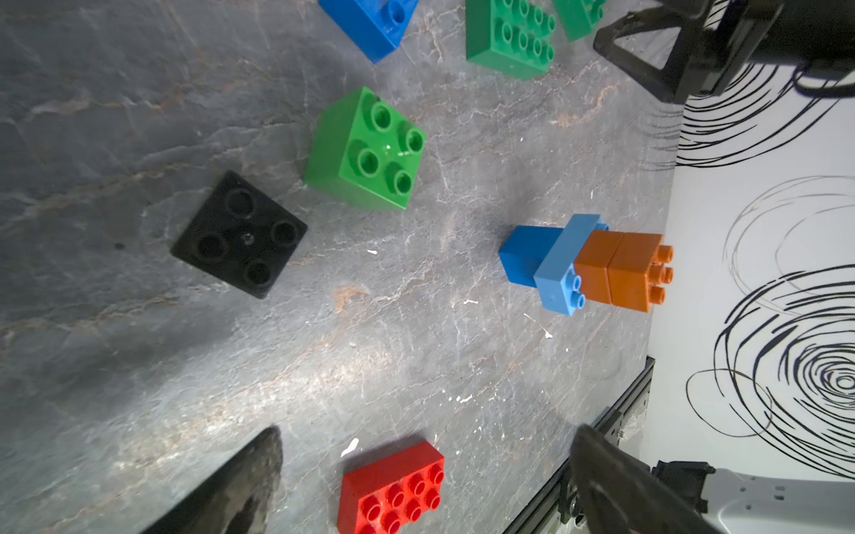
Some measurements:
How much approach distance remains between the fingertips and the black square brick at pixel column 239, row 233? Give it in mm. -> 35 mm.
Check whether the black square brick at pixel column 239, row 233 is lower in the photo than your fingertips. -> No.
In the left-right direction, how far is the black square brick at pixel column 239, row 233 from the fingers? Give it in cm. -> 6.4 cm left.
